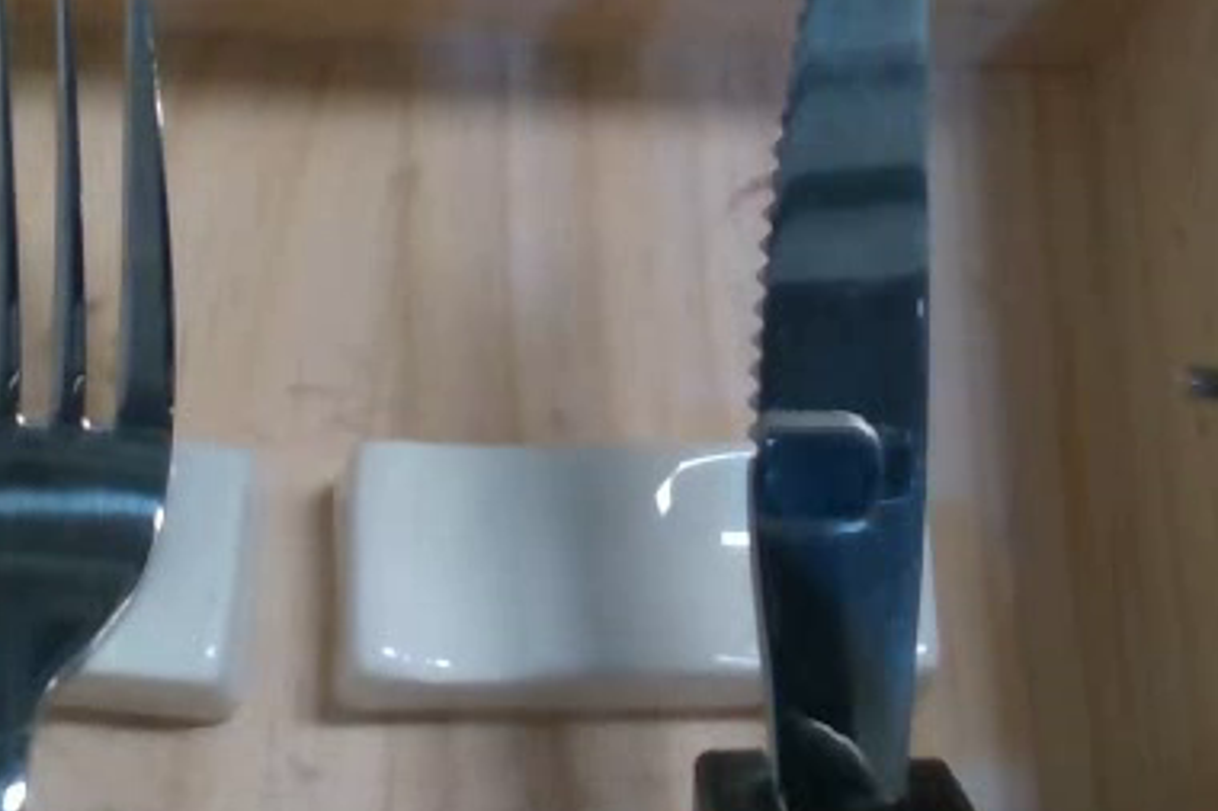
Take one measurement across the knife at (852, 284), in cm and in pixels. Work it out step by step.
True span ≈ 1.4 cm
Edges: (763, 283), (927, 285)
Apparent span = √((927 - 763)² + (285 - 283)²) = 164 px
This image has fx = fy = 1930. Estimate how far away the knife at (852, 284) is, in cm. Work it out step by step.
Distance from the camera = focal length × true span / apparent span = 1930 × 1.4 / 164 = 16.5 cm
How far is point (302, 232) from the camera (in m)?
0.267
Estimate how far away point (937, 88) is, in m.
0.285
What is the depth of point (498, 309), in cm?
26.6
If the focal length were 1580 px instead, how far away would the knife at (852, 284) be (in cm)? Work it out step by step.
Distance from the camera = focal length × true span / apparent span = 1580 × 1.4 / 164 = 13.5 cm
